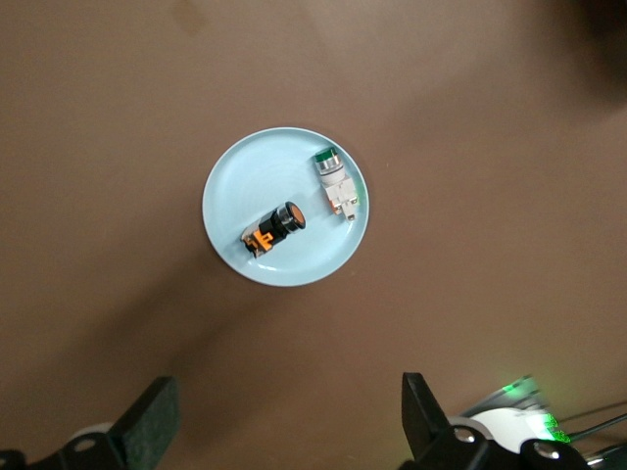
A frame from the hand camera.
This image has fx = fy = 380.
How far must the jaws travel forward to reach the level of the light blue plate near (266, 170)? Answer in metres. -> approximately 0.266 m
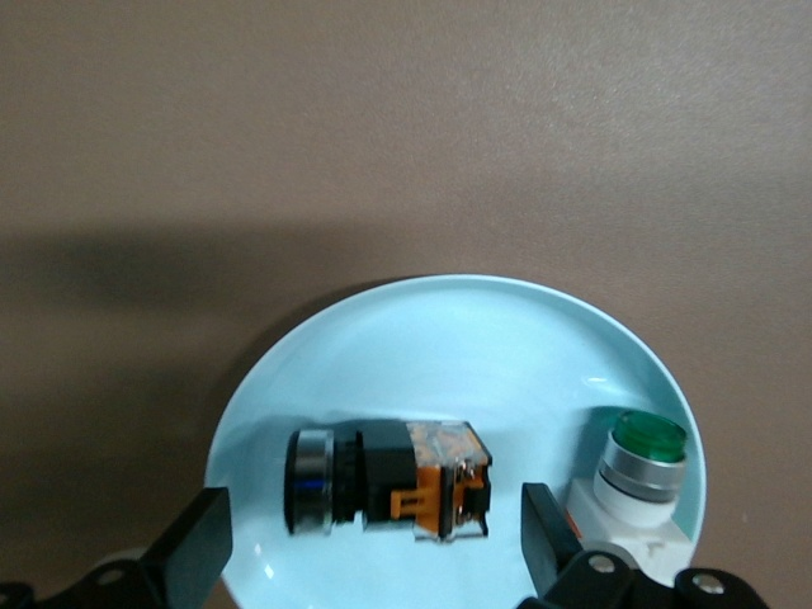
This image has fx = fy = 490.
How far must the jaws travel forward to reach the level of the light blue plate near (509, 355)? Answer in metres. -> approximately 0.021 m
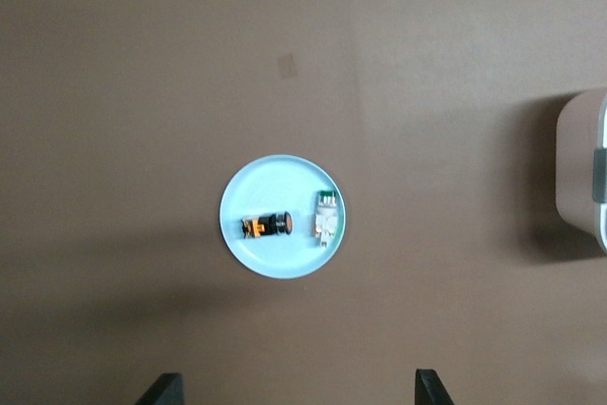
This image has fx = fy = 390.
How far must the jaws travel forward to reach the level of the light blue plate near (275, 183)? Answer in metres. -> approximately 0.425 m
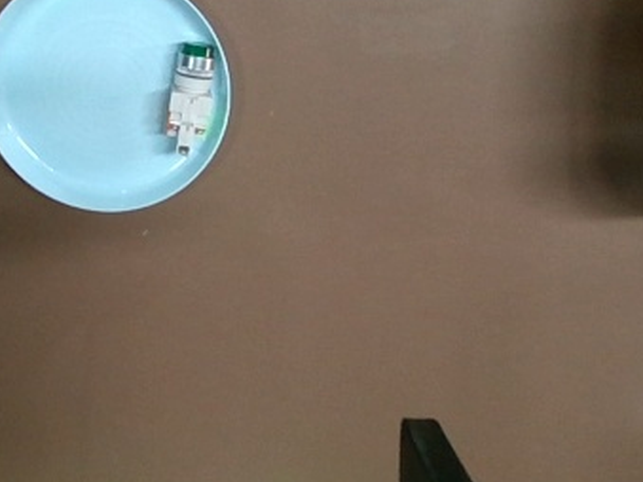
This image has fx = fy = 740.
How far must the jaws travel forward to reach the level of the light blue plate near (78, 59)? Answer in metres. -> approximately 0.390 m
